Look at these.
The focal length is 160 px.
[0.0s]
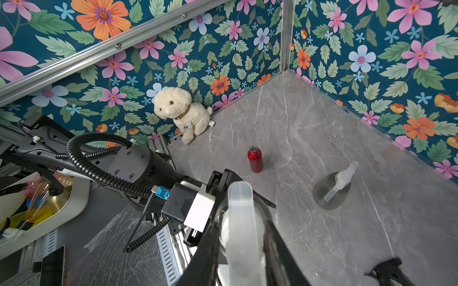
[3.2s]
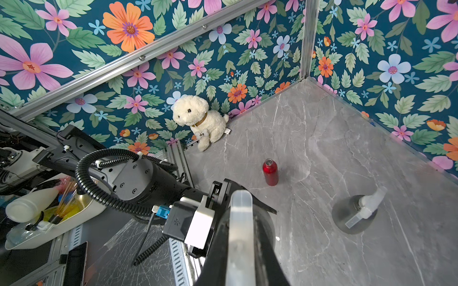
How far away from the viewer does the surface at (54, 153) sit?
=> 32.6 cm
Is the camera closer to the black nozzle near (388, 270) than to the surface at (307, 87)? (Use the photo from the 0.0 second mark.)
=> yes
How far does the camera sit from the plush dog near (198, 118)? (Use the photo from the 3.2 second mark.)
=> 64.1 cm
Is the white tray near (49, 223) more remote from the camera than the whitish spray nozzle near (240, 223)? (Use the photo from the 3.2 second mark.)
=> yes
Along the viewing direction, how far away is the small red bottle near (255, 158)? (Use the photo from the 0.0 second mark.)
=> 51.6 cm
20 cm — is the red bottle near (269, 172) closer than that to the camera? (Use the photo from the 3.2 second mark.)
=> no
